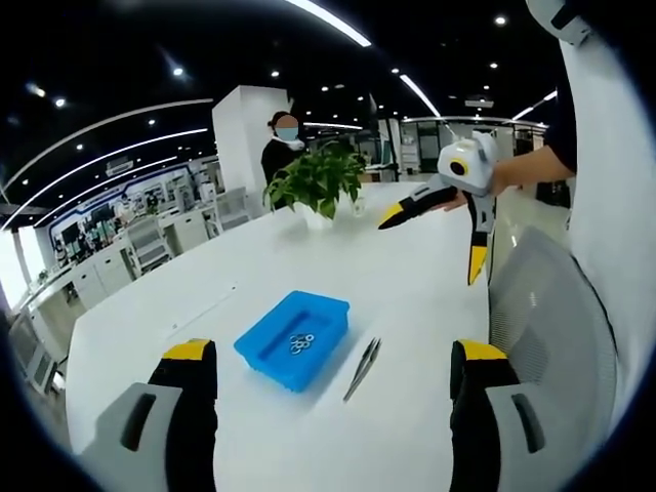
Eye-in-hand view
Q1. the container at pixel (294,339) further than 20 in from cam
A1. No

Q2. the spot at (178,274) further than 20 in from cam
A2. Yes

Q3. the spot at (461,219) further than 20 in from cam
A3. Yes

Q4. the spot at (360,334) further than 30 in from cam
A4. No

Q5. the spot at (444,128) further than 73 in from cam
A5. Yes

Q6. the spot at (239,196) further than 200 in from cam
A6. No

